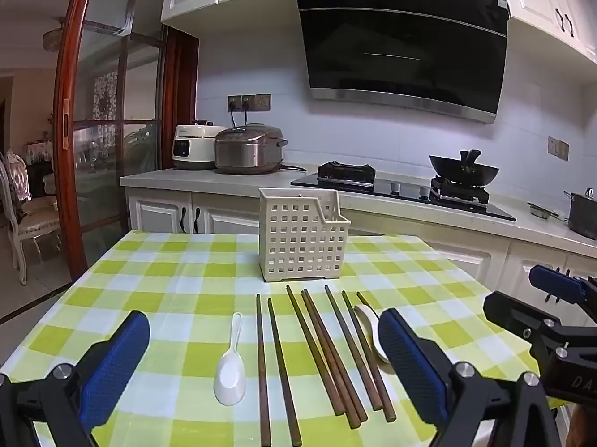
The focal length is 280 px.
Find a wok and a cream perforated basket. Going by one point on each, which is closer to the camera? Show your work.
Wok: pixel (465, 172), depth ≈ 75.4 cm
Cream perforated basket: pixel (303, 226), depth ≈ 44.3 cm
Depths: 44.3 < 75.4
Closer: cream perforated basket
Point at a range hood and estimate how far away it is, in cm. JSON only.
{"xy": [385, 36], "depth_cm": 82.9}
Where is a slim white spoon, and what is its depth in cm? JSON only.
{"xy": [229, 386], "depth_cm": 24.0}
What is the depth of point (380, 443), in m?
0.180
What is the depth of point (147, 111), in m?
1.380
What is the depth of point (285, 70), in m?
1.266
